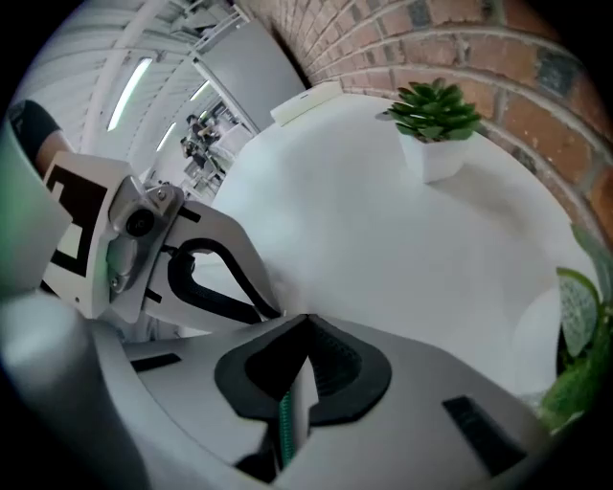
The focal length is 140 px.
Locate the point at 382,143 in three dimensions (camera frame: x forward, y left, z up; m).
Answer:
(0.167, -0.103, 0.143)

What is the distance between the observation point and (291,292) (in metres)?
0.128

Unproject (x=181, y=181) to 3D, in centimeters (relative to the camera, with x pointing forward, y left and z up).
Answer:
(250.0, 294.1, 142.9)

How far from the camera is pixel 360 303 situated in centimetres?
9.6

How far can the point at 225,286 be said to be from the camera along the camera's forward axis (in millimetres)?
181

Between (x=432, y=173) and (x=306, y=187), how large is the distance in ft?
0.494

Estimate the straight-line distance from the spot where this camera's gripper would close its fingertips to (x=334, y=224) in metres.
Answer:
0.086

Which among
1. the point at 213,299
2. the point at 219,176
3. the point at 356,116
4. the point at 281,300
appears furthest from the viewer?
the point at 219,176

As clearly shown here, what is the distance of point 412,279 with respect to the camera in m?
0.086

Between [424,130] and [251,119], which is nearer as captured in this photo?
[424,130]

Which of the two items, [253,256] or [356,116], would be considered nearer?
[253,256]

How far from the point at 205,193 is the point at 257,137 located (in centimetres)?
274.4

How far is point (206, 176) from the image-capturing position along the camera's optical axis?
2.511 meters

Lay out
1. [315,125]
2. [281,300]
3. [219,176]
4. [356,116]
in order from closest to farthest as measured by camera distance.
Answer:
[281,300] → [356,116] → [315,125] → [219,176]

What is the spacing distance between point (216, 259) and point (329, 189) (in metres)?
0.219

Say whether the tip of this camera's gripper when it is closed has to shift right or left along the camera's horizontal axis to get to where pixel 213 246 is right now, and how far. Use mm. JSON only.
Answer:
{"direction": "left", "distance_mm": 66}

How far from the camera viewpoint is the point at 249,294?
0.351ft

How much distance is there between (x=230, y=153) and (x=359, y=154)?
6.112ft

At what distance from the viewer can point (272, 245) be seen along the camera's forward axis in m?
0.171

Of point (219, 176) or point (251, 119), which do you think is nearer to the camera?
point (251, 119)

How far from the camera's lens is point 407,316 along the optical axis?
7.7cm

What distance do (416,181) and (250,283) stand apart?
178mm

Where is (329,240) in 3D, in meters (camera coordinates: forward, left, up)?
(0.135, -0.018, 0.003)

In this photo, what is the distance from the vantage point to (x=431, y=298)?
75 mm

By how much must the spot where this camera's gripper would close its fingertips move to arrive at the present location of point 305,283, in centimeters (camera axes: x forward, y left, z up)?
(1.9, -0.3, 1.7)

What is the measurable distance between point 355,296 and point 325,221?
0.081 m

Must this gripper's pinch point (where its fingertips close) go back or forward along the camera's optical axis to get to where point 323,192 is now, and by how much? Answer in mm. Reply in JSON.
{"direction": "forward", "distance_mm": 66}
